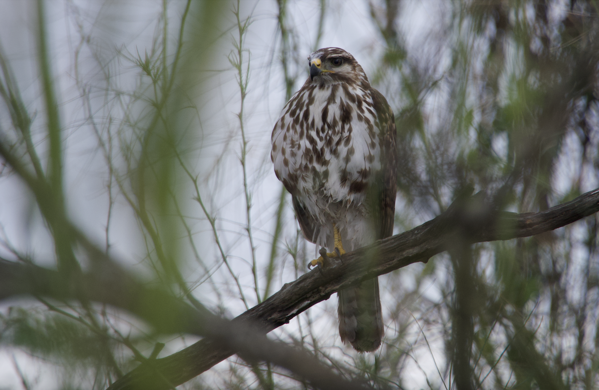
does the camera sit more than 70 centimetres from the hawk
Yes
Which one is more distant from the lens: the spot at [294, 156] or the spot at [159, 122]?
The spot at [294, 156]
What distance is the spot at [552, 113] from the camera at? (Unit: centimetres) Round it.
~55 centimetres
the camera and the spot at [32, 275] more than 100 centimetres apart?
No
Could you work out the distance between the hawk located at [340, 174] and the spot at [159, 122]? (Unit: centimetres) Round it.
~63 centimetres
